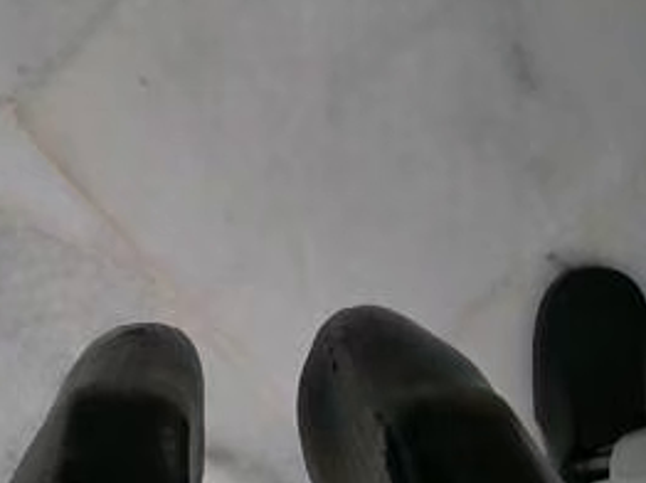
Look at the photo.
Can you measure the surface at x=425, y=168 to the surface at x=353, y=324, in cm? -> Around 56.0 centimeters
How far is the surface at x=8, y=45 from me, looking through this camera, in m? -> Around 0.717 meters
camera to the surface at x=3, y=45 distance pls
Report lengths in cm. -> Around 71.7 centimeters
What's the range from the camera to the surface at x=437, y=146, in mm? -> Around 685 millimeters
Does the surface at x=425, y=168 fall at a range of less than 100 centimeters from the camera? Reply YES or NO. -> YES
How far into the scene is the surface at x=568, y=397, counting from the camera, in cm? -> Around 65.0 centimeters
